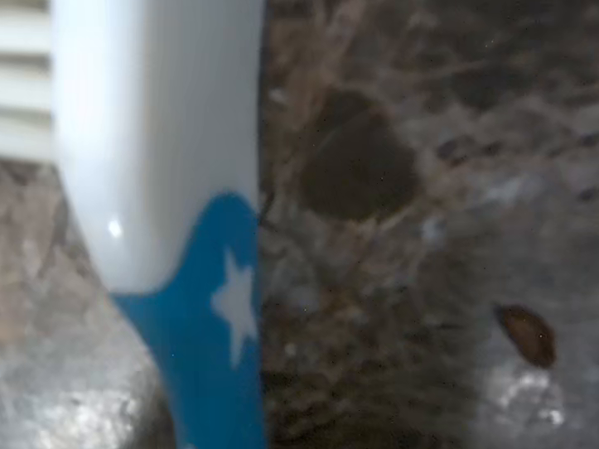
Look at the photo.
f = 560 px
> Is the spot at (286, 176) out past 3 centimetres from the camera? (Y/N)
Y
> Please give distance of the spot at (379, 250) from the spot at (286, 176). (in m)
0.017 metres
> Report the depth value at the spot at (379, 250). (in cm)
8.4 centimetres
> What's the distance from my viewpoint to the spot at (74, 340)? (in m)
0.089 metres
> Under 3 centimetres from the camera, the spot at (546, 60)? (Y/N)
N
